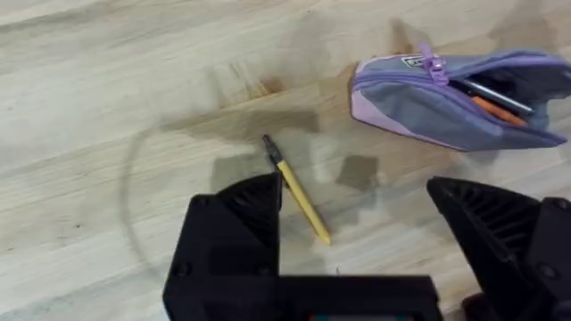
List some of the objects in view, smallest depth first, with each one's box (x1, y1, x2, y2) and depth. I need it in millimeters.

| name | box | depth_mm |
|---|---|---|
| purple gray pencil case | [351, 45, 571, 151] | 310 |
| orange pen | [472, 96, 527, 126] | 363 |
| yellow pen | [262, 135, 331, 244] | 372 |

